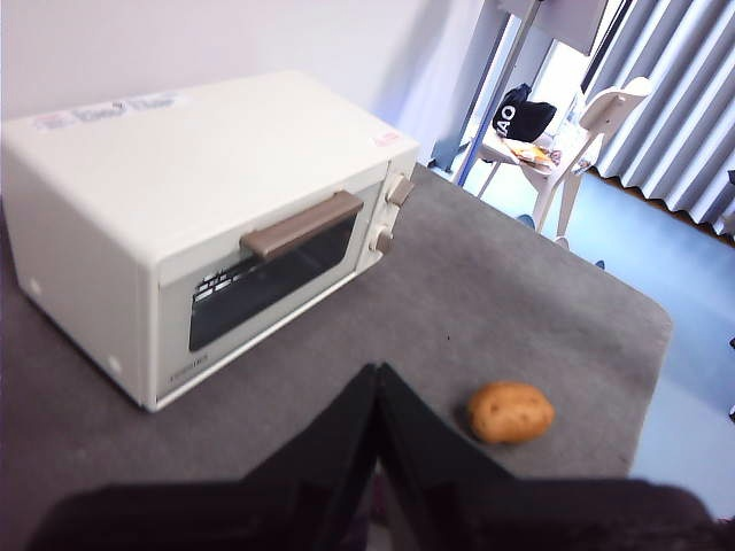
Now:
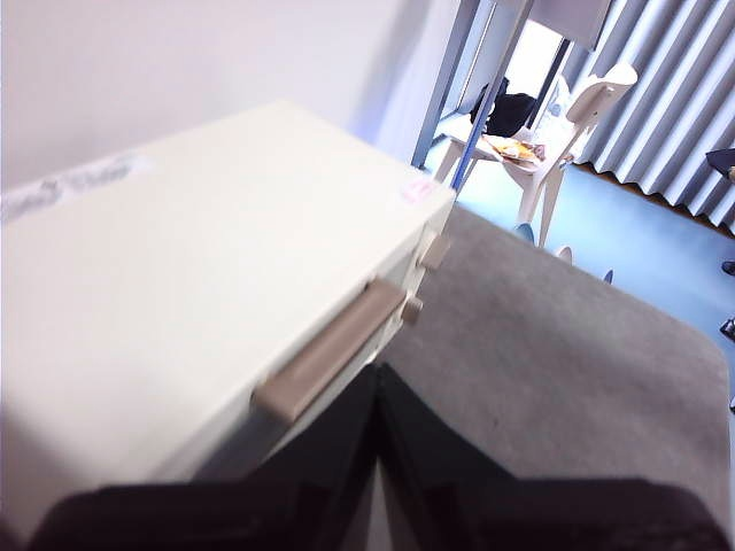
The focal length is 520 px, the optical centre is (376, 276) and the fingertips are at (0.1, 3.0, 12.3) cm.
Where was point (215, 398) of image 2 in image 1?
[208, 231]
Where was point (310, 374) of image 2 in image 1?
[282, 233]
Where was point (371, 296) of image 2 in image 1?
[337, 200]
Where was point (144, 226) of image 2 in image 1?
[179, 136]
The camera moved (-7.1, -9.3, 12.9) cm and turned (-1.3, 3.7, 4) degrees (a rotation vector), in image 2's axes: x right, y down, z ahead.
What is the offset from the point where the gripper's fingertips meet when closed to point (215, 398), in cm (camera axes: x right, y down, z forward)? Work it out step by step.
Same point in image 1: (208, 231)
Lens distortion: small
With the camera's turn undone = (208, 231) rotated by (1.3, -3.7, -4) degrees = (166, 231)
Shift in y = 231 - 398 = -167 px
Pixels from centre = 231 - 276 = -45 px
Depth = (focal length * move down - pixels from centre * move ahead) / shift = (520 * (-9.3) - (-45) * 12.9) / (-167) = (-4836 - (-580.5)) / (-167) = -4255.5 / (-167) = 25.5 cm
Right of the camera = (x - centre x) * depth / focal length = (215 - 376) * 25.5 / 520 = -7.9 cm
Down from the camera = (y - centre y) * depth / focal length = (398 - 276) * 25.5 / 520 = 6.0 cm
From the fingertips = (right, down, depth) - fingertips = (-7.9, 6.0, 25.5) - (0.1, 3.0, 12.3) = (-8.0, 3.0, 13.2) cm
Would the fingertips close on that exact spot? no
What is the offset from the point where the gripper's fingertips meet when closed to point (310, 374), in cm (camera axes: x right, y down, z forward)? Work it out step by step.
Same point in image 1: (282, 233)
Lens distortion: small
With the camera's turn undone = (282, 233) rotated by (1.3, -3.7, -4) degrees = (243, 228)
Shift in y = 228 - 374 = -146 px
Pixels from centre = 228 - 276 = -48 px
Depth = (focal length * move down - pixels from centre * move ahead) / shift = (520 * (-9.3) - (-48) * 12.9) / (-146) = (-4836 - (-619.2)) / (-146) = -4216.8 / (-146) = 28.9 cm
Right of the camera = (x - centre x) * depth / focal length = (310 - 376) * 28.9 / 520 = -3.7 cm
Down from the camera = (y - centre y) * depth / focal length = (374 - 276) * 28.9 / 520 = 5.4 cm
From the fingertips = (right, down, depth) - fingertips = (-3.7, 5.4, 28.9) - (0.1, 3.0, 12.3) = (-3.8, 2.4, 16.6) cm
Would the fingertips close on that exact spot? no
